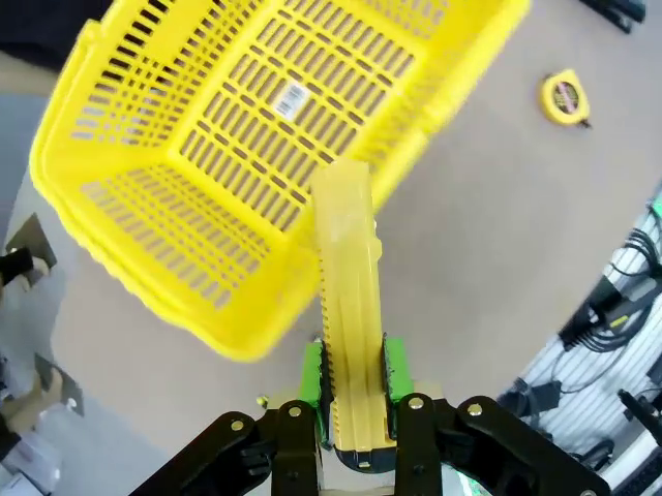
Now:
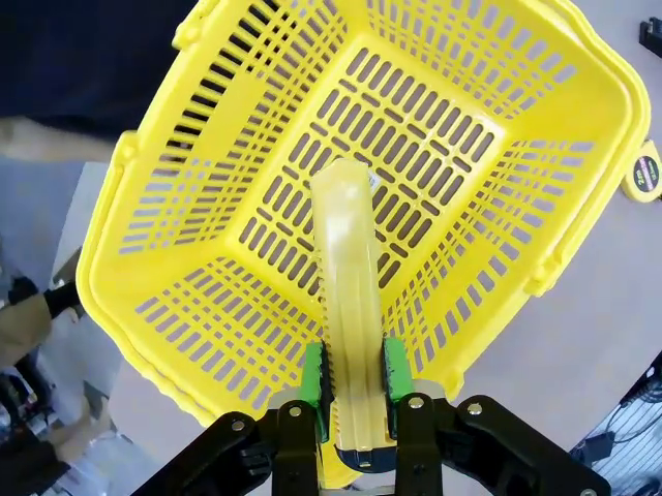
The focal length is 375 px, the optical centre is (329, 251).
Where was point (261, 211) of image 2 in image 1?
[201, 124]
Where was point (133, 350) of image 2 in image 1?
[72, 218]
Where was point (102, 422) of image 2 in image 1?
[53, 393]
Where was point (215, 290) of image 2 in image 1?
[154, 187]
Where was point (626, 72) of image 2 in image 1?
out of view
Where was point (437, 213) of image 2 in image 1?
[361, 123]
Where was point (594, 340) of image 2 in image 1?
[522, 256]
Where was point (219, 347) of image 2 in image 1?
[151, 226]
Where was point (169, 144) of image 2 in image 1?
[126, 37]
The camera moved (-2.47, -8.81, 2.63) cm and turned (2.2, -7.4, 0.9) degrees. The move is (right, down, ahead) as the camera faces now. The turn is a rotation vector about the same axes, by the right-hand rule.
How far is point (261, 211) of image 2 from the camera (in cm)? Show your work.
Match in image 1: (201, 124)
Lens distortion: too large to triangulate
Estimated depth ≈ 40.2 cm
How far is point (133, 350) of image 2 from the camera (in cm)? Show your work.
Match in image 1: (72, 218)
Lens distortion: too large to triangulate
Estimated depth ≈ 25.0 cm
